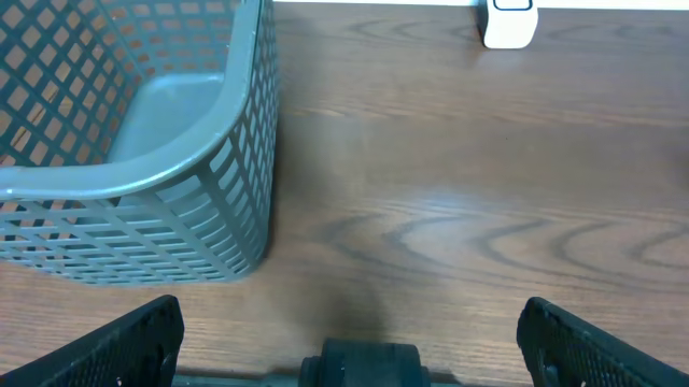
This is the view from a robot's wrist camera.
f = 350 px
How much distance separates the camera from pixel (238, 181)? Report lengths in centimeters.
27.9 cm.
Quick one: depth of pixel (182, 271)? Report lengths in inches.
14.0 in.
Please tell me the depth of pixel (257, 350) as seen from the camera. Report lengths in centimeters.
38.1 cm.
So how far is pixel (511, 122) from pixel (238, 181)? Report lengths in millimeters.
456 mm.
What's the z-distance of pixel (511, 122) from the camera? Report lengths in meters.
0.554 m.
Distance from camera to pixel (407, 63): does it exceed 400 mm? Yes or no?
Yes.
